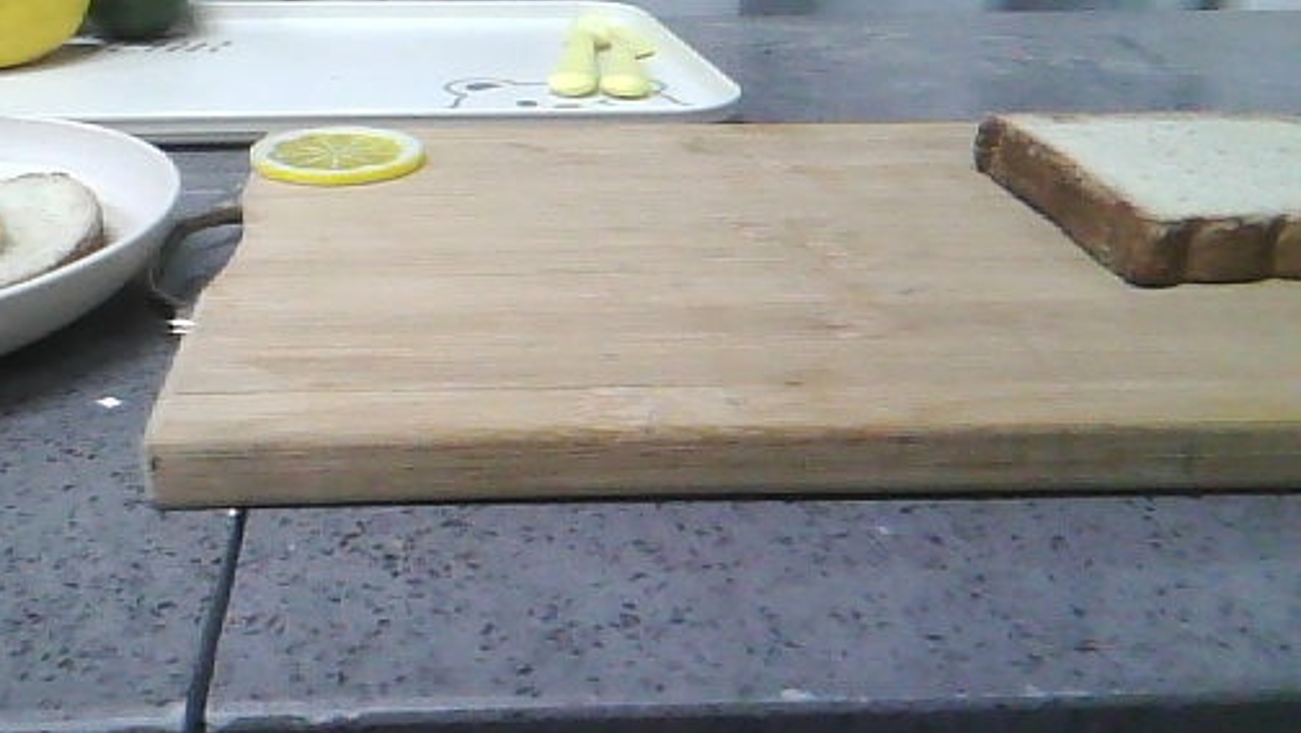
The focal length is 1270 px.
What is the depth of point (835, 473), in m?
0.260
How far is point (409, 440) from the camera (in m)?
0.255
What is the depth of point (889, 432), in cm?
25.8
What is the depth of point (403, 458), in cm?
25.6
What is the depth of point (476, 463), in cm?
25.7
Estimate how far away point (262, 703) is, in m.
0.206
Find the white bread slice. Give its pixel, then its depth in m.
(1149, 223), 0.320 m
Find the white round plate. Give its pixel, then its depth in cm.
(135, 192), 39.4 cm
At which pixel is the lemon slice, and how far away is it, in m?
(393, 156), 0.412 m
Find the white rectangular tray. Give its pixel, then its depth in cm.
(553, 78), 57.0 cm
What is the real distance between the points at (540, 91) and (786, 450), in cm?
34.8
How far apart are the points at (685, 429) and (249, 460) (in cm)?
8.8
